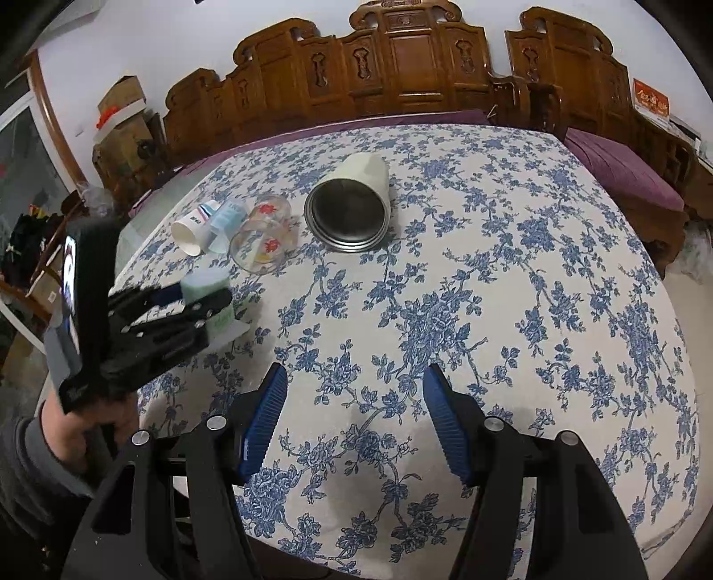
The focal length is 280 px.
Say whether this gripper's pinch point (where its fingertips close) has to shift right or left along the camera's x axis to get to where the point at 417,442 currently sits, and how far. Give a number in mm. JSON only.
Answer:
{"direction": "right", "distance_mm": 43}

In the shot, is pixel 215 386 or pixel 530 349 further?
pixel 215 386

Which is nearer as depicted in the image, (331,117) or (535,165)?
(535,165)

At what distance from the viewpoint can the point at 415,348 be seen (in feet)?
0.719

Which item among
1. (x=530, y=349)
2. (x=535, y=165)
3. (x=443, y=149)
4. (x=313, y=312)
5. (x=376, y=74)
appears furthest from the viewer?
(x=376, y=74)

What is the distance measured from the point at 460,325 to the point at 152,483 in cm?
23.0

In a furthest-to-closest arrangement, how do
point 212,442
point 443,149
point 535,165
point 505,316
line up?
point 443,149, point 535,165, point 505,316, point 212,442

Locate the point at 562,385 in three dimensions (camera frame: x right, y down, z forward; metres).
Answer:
(0.165, 0.067, 0.164)

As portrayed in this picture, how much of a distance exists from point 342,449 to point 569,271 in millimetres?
280

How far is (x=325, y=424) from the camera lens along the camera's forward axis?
7.65 inches

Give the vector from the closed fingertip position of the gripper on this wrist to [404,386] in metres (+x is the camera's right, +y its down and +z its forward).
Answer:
(0.037, 0.029, 0.071)

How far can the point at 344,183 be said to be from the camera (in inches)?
10.56

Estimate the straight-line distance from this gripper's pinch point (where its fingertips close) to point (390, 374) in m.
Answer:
0.087

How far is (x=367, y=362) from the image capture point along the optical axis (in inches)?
8.71

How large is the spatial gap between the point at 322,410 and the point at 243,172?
64.3cm

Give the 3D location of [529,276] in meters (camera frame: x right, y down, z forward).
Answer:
(0.175, -0.024, 0.235)

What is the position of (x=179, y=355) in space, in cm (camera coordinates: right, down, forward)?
(-11.6, 3.6, 15.3)

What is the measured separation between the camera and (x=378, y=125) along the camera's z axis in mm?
975

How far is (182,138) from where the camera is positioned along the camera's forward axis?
140.9 centimetres

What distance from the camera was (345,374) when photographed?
0.219 m

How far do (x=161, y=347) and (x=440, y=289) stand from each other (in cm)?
23.4

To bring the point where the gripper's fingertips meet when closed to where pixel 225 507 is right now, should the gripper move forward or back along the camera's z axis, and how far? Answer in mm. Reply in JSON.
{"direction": "back", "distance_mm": 88}

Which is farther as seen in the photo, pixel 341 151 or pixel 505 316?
pixel 341 151

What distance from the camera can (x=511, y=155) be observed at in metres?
0.407

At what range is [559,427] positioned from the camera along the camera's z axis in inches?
5.73

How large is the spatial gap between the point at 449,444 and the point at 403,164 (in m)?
0.460

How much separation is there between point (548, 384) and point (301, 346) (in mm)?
216
